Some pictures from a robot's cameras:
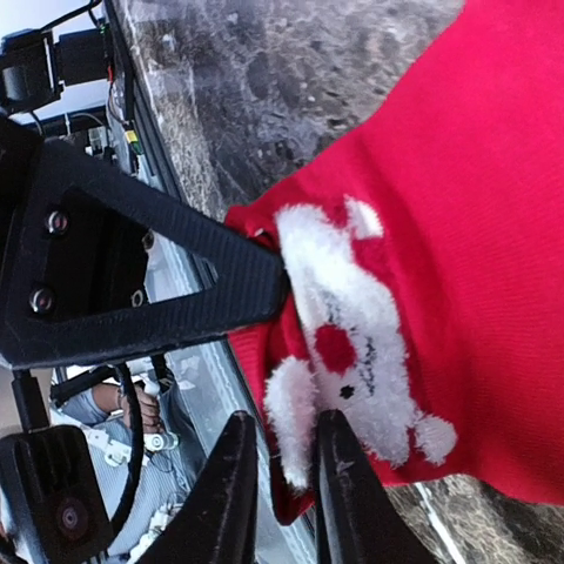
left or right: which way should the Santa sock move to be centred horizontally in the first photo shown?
left

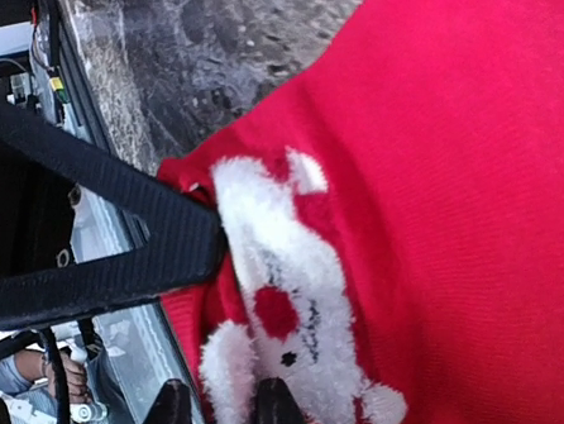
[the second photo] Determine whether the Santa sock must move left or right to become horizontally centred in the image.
left

